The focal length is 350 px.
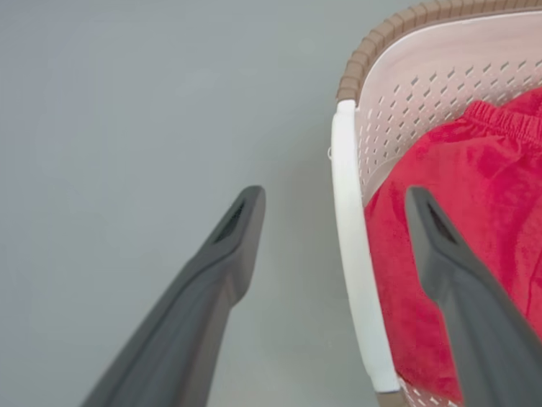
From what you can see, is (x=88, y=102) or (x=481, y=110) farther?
(x=88, y=102)

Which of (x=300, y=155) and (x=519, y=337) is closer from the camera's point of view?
(x=519, y=337)

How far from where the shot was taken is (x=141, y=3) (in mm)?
357

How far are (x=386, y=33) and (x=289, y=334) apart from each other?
8.15 inches

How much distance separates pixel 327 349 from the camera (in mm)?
254

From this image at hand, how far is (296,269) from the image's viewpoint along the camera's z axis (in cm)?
27.1

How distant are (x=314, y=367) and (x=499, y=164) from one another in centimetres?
18.3

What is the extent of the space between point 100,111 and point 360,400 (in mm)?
314

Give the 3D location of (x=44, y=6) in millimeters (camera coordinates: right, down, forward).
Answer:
(-230, -200, 369)

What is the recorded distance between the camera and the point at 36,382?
27.4cm

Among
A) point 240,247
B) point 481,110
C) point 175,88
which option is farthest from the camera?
point 175,88

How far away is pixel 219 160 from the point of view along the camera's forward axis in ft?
0.987

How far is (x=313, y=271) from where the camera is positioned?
0.268 metres

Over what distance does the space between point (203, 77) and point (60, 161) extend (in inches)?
5.48

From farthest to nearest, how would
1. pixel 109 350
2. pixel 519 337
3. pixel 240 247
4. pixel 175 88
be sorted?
1. pixel 175 88
2. pixel 109 350
3. pixel 240 247
4. pixel 519 337

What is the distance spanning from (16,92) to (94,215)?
5.92 inches

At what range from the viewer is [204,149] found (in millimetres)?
306

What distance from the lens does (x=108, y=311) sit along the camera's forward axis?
0.281 m

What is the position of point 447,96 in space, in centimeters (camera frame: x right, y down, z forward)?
(11.1, -6.7, 20.6)

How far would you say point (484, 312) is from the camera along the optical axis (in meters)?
0.064

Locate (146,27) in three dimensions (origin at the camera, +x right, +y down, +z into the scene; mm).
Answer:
(-120, -171, 347)

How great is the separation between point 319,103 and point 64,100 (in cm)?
22.9

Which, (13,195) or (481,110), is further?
(13,195)
